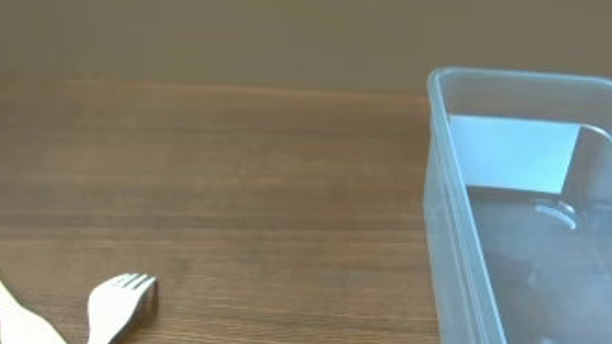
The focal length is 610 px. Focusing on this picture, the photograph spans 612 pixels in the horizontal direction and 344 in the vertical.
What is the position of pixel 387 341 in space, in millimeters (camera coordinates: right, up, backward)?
(44, -92, -328)

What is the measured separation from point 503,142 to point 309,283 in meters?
0.175

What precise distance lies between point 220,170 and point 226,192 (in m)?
0.032

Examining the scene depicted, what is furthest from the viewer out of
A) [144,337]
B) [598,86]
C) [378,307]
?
[598,86]

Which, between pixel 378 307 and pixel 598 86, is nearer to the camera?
pixel 378 307

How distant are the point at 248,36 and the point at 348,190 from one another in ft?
0.714

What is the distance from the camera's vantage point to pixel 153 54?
0.605 m

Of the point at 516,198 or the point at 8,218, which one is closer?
the point at 8,218

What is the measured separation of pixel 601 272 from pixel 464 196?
0.166 m

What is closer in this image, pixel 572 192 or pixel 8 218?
pixel 8 218

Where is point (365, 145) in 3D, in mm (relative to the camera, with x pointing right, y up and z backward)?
(50, 22, -517)

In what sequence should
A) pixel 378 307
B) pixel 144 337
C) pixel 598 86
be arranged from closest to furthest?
1. pixel 144 337
2. pixel 378 307
3. pixel 598 86

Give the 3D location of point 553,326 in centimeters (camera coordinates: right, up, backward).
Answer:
(13.9, -8.7, -34.1)

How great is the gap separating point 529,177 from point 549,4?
0.682 ft

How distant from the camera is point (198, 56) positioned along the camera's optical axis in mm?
604

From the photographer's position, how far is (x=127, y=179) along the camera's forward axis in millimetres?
458

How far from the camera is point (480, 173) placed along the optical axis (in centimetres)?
44.4

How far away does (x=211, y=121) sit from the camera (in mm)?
546

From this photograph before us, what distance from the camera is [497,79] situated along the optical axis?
0.406 metres

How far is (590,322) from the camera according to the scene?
0.344 meters

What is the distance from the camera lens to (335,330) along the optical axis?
334mm

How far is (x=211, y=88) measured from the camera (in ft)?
1.989

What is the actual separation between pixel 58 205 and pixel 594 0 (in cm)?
49.4
